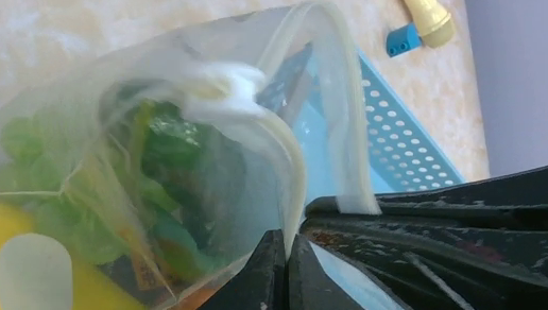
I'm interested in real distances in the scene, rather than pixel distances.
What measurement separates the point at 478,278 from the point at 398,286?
0.031 m

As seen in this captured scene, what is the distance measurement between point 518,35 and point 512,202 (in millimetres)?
769

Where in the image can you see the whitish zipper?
[286,160]

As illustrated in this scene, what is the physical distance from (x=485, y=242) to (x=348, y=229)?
0.042m

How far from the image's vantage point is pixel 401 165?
0.470m

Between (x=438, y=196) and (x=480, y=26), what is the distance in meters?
0.799

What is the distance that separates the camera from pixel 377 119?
0.423 meters

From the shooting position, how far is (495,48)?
81.7 centimetres

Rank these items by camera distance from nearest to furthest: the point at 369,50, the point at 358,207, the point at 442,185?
the point at 358,207, the point at 442,185, the point at 369,50

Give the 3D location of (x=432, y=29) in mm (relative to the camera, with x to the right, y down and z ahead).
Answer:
(215, -170, 628)

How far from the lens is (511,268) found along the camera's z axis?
5.05 inches

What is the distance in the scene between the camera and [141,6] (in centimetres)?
36.5

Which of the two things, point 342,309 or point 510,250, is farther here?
point 510,250

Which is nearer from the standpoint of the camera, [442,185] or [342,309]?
[342,309]

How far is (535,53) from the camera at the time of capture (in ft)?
2.513

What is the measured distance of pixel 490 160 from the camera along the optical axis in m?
0.810

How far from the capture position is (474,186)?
0.488 feet

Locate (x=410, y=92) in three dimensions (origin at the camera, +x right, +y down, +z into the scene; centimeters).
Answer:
(18.4, -8.3, 62.0)
